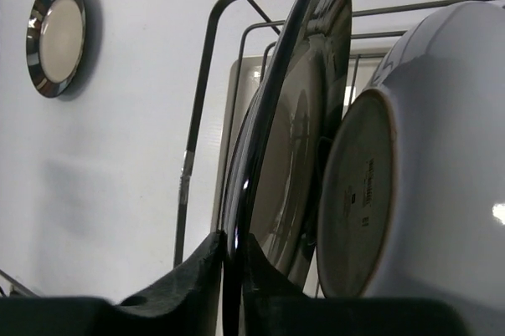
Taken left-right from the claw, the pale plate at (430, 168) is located 7.3cm to the right.
